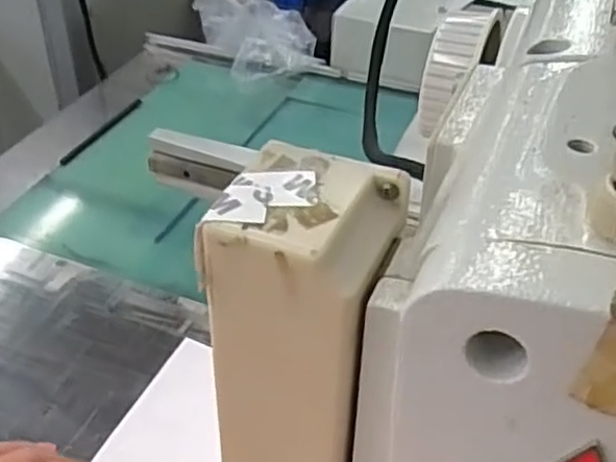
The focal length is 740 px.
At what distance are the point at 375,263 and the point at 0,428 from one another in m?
0.334

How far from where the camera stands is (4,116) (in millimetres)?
1099

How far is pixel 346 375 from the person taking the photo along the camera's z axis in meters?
0.205

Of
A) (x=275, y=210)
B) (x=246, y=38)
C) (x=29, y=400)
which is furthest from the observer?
(x=246, y=38)

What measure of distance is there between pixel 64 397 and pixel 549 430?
0.357m

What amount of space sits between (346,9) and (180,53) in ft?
0.647

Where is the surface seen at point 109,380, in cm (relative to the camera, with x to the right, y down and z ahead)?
(-12.5, 9.4, 46.4)

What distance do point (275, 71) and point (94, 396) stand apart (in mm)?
412

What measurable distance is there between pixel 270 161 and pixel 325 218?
30mm

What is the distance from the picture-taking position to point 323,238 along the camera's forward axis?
185 mm

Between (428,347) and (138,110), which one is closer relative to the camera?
(428,347)

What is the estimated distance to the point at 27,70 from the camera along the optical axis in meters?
1.110

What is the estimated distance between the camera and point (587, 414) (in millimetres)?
167

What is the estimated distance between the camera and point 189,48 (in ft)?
2.794

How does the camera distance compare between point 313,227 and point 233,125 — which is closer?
point 313,227

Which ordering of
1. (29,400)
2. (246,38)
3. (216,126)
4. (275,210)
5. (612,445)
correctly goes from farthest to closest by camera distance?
1. (246,38)
2. (216,126)
3. (29,400)
4. (275,210)
5. (612,445)

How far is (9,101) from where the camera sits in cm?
109.7

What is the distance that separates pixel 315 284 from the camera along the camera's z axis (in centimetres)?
18.3

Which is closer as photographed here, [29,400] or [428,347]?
[428,347]

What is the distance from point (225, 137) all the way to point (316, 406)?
52.3 cm

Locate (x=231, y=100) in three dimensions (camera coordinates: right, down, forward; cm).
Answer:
(-7.7, -13.2, 74.7)

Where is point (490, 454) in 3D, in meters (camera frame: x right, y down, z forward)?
(0.044, 0.055, 0.184)

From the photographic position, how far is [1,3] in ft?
3.517
